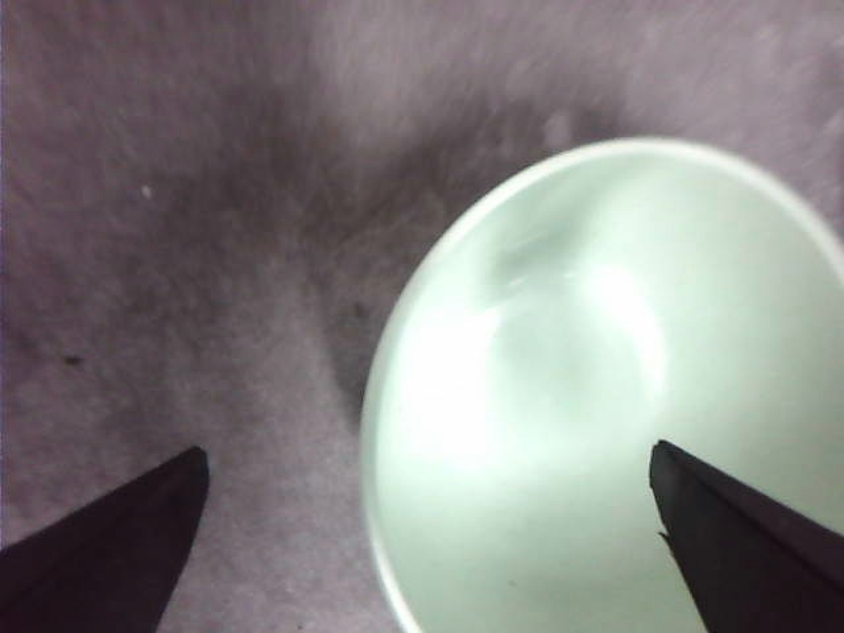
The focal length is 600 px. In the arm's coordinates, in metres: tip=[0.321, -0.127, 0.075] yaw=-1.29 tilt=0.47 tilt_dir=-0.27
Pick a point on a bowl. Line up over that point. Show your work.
Bowl: pixel (621, 397)
Spot straight below the gripper: (409, 441)
Error right in the image ≈ 0.073 m
Error up in the image ≈ 0.007 m
Image right, in the arm's axes = (cos(yaw), sin(yaw)) = (cos(-1.29), sin(-1.29)) = (0.277, -0.961)
Image up, in the arm's axes = (-sin(yaw), cos(yaw)) = (0.961, 0.277)
Move = error right × image right + error up × image up = 0.073 × (0.277, -0.961) + 0.007 × (0.961, 0.277) = (0.027, -0.068) m
Goal = tip + move = (0.321, -0.127) + (0.027, -0.068) = (0.348, -0.195) m
Distance to move = √(0.027² + (-0.068)²) = 0.073 m
Already lined up (within 0.02 m)? 0.073 ≥ 0.02, so no
